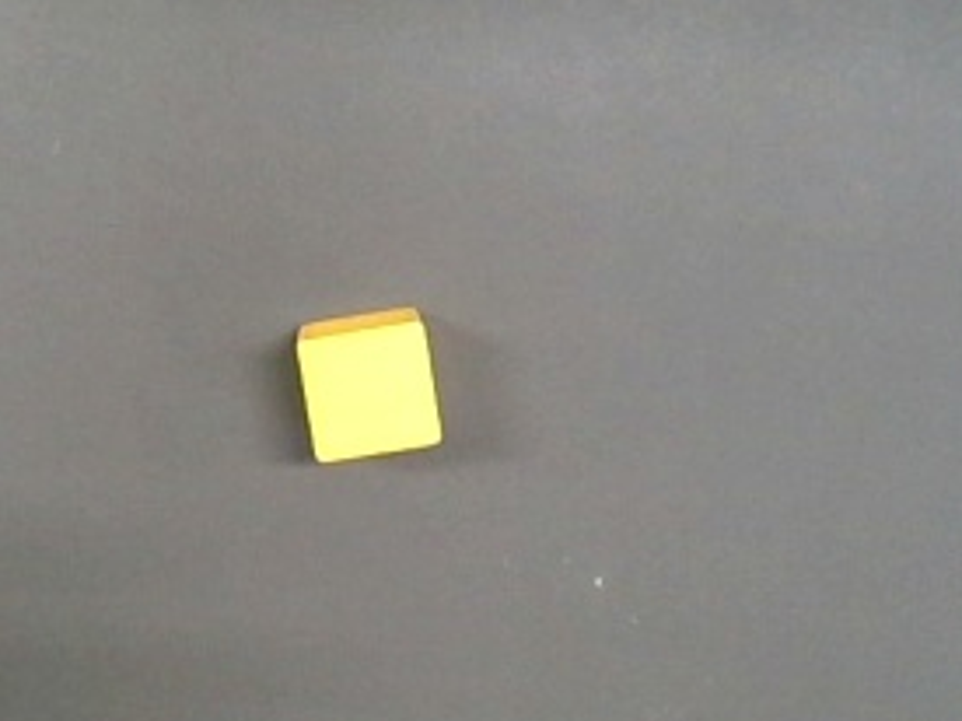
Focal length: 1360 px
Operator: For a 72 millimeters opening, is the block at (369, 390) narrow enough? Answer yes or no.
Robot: Yes.
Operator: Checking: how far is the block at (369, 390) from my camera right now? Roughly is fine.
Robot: It's about 0.53 meters away.
